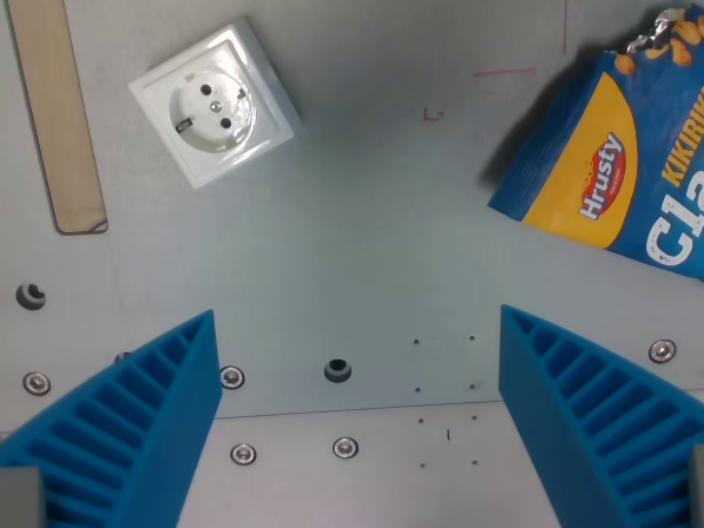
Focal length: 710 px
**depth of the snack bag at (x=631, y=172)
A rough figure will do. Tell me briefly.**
Close to 16 in.

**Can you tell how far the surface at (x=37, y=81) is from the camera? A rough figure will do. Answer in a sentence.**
The camera is 16 in from the surface at (x=37, y=81).

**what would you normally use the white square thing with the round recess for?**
plugging in electrical devices

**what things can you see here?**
there's a white power socket, a blue and yellow snack bag, a flat wooden strip and two blue gripper fingers over a grey surface with screws and holes.

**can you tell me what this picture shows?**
a gripper with blue ribbed fingers is open above a grey metal work surface, with a wall socket, a snack packet and a strip of wood lying near the far edge.

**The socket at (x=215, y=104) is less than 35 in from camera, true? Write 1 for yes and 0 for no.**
1

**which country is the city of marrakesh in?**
morocco

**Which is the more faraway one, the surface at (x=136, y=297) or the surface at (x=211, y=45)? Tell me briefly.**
The surface at (x=136, y=297), by depth.

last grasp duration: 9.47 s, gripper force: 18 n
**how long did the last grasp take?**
the last grasp took 9.47 s.

